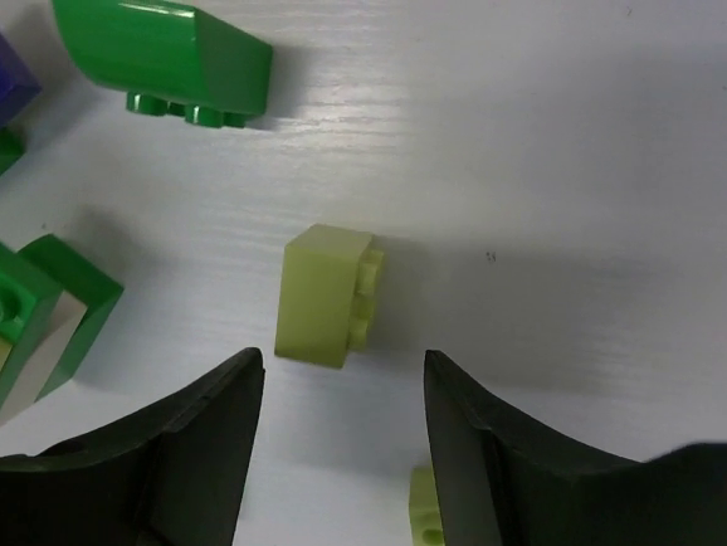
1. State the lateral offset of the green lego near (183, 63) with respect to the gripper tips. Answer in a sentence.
Measured sideways from the fingers, the position of the green lego near (183, 63) is 31 mm to the left.
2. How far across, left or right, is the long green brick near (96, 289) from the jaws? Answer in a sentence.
The left/right displacement of the long green brick near (96, 289) relative to the tool tip is 82 mm to the left.
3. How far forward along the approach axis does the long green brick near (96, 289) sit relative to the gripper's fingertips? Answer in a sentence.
The forward distance from the fingertips along the gripper's pointing direction to the long green brick near (96, 289) is 25 mm.
